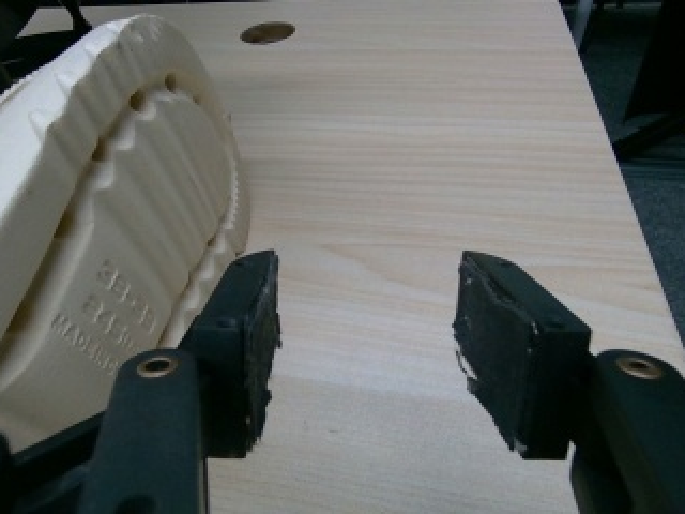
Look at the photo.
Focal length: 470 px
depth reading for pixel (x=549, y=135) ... 275 millimetres
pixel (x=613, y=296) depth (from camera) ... 195 millimetres
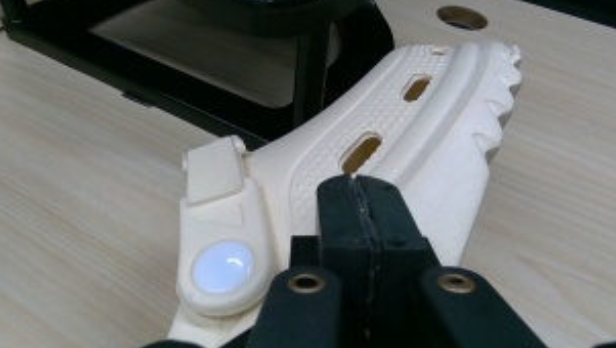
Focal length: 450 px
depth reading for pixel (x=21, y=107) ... 286 millimetres
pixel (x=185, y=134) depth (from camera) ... 280 millimetres
